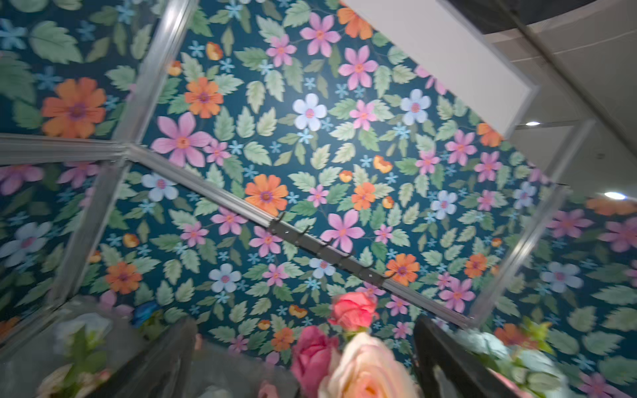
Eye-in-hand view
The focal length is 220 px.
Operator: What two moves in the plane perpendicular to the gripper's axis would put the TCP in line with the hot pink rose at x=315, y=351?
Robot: Right 0.6 centimetres and down 10.5 centimetres.
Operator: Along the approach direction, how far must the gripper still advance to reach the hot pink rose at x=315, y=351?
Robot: 5.2 centimetres.
